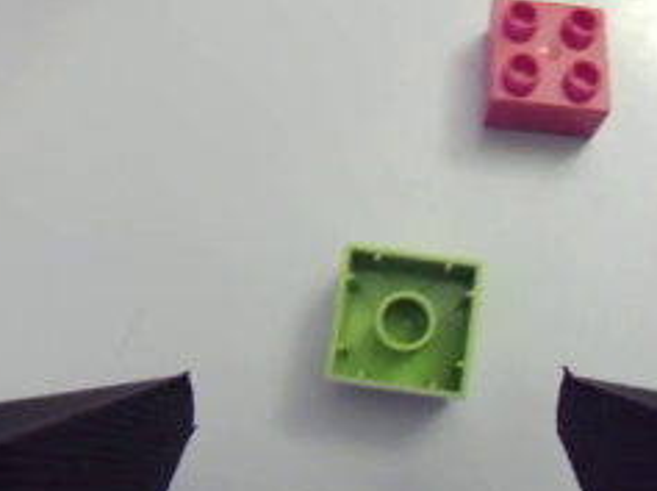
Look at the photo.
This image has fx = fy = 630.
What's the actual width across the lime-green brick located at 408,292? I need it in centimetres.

3.2

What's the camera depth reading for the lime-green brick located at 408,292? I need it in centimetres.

13.9

